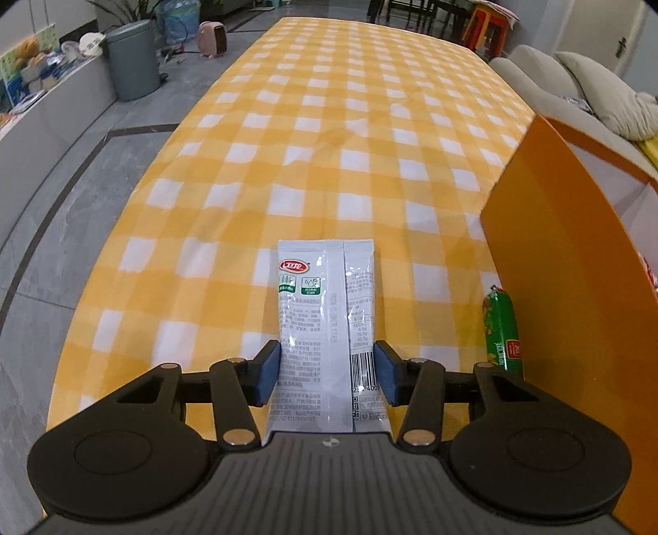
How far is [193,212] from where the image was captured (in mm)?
216

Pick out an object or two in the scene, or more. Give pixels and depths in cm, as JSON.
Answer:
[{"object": "yellow-and-white checked tablecloth", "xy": [350, 136], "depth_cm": 28.9}]

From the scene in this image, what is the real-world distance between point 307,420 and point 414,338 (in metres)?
0.084

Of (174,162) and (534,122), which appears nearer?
(534,122)

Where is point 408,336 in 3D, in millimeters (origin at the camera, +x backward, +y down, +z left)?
(-181, 39, -48)

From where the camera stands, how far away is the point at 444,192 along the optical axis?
258 millimetres

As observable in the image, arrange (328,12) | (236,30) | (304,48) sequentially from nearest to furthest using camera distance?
(304,48)
(236,30)
(328,12)

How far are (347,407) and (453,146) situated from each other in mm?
300

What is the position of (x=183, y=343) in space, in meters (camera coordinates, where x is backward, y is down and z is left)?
(-0.163, 0.041, 0.087)

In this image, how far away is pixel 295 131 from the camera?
0.940ft

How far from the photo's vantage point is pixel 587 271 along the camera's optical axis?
12.3 centimetres

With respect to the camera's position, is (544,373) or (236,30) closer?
(544,373)

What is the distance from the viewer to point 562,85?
0.650m

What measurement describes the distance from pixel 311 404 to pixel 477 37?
287.3cm

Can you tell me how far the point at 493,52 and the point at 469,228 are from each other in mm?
2789

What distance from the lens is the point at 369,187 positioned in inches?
9.81

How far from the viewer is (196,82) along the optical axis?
46.38 inches

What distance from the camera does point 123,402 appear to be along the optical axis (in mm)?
64
